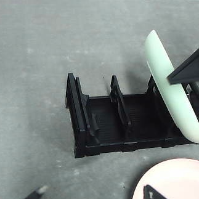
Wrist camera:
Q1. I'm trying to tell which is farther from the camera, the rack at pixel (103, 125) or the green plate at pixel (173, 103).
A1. rack

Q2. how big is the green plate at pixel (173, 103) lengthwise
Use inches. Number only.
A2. 6.8

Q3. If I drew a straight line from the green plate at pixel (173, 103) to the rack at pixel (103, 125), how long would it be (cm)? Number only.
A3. 15.1

